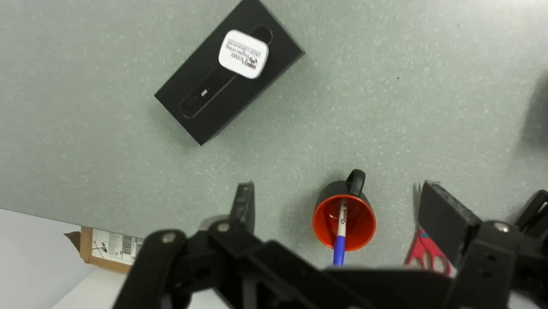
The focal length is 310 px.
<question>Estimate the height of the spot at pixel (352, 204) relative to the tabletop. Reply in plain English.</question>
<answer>Relative to the tabletop, the height of the spot at pixel (352, 204) is 1.9 centimetres.</answer>
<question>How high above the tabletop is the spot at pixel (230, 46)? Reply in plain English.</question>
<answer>Relative to the tabletop, the height of the spot at pixel (230, 46) is 9.1 centimetres.</answer>
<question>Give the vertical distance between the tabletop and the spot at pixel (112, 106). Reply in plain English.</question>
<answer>The spot at pixel (112, 106) is 0.0 centimetres above the tabletop.</answer>
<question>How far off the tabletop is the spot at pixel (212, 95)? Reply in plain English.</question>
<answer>Relative to the tabletop, the height of the spot at pixel (212, 95) is 7.4 centimetres.</answer>
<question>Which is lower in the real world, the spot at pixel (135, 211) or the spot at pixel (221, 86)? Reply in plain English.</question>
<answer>The one that's lower is the spot at pixel (135, 211).</answer>
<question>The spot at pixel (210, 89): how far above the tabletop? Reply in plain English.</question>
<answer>Measured up from the tabletop, the spot at pixel (210, 89) is at 7.5 centimetres.</answer>
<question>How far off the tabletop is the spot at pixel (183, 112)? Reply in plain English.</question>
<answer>Measured up from the tabletop, the spot at pixel (183, 112) is at 7.7 centimetres.</answer>
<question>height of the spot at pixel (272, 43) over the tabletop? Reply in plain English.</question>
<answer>Relative to the tabletop, the height of the spot at pixel (272, 43) is 7.4 centimetres.</answer>
